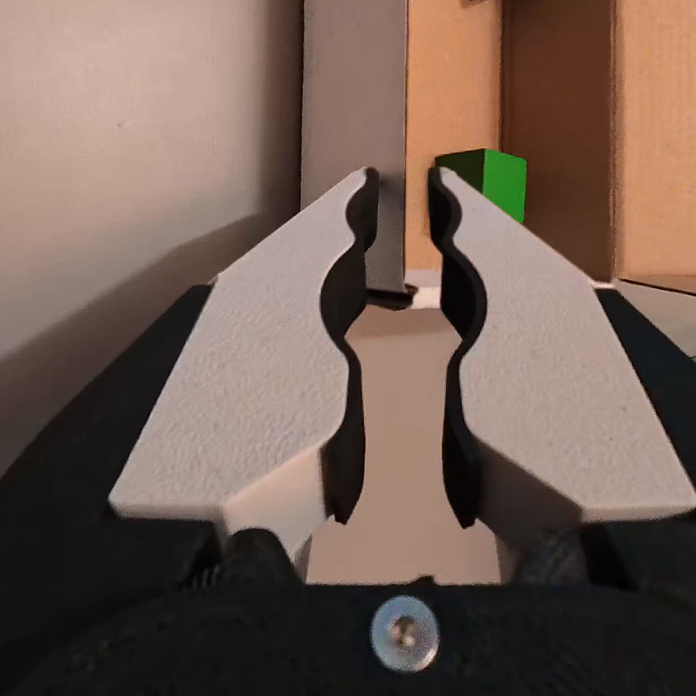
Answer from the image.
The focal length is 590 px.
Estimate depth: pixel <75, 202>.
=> ~5.9 inches
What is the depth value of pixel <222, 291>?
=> ~3.7 inches
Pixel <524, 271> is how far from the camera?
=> ~3.7 inches
